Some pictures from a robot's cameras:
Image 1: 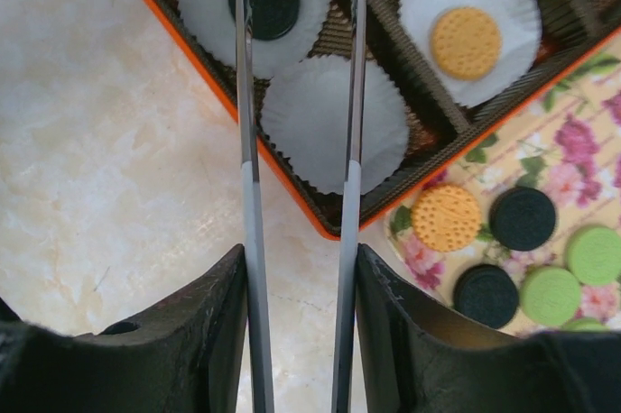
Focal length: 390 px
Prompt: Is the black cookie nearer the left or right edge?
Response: Right.

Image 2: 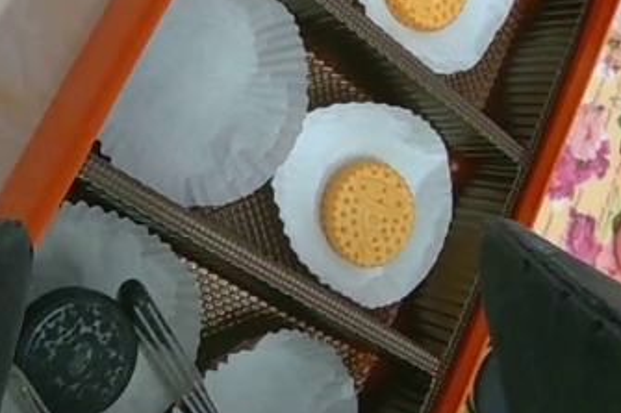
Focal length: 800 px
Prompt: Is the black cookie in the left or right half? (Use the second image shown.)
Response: Left.

